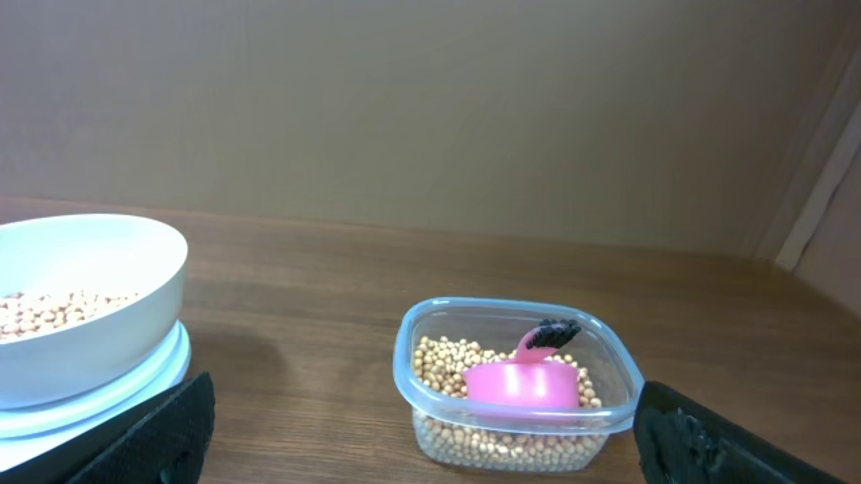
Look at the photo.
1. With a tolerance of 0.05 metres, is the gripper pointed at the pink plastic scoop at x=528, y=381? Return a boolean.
False
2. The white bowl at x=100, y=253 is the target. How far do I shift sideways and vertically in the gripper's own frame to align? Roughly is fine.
Left 0.26 metres and down 0.08 metres
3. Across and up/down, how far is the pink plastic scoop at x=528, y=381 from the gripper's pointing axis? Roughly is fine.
Right 0.06 metres and down 0.11 metres
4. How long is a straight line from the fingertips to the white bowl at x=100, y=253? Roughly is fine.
0.37 metres
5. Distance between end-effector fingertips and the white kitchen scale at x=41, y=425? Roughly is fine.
0.28 metres
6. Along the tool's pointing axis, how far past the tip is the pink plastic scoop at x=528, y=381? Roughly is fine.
0.13 metres
